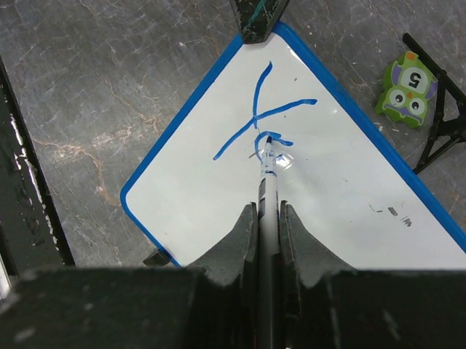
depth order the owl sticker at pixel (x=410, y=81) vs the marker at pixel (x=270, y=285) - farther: owl sticker
